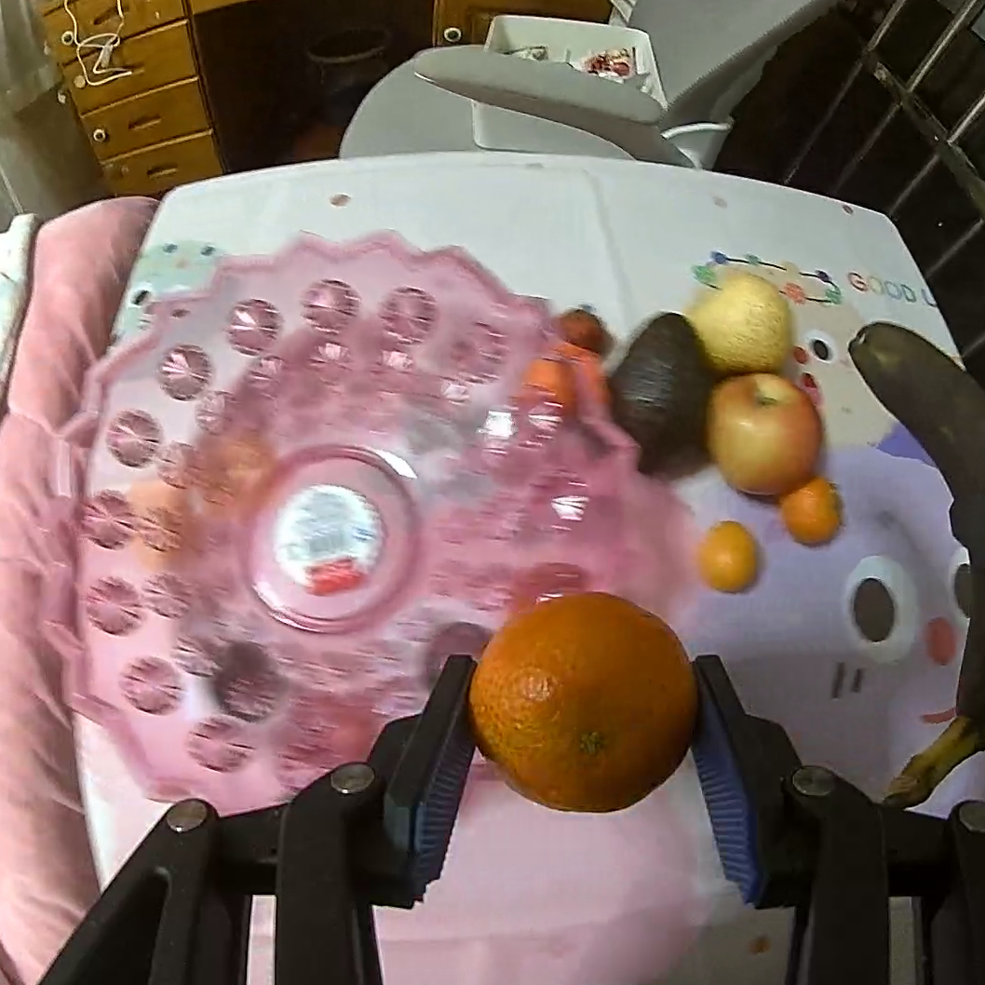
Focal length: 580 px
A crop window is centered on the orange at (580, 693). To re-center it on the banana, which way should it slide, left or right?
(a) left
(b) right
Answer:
(b)
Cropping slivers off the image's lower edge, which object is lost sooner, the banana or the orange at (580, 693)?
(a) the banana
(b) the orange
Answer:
(b)
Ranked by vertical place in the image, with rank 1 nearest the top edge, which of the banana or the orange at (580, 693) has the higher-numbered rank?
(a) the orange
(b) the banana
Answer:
(a)
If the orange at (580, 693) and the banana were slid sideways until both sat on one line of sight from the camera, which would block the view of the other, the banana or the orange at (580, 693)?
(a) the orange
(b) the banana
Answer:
(a)
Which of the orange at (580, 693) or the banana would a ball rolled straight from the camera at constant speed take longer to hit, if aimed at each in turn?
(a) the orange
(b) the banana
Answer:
(b)
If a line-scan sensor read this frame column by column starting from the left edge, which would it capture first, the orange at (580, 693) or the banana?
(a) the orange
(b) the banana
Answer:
(a)
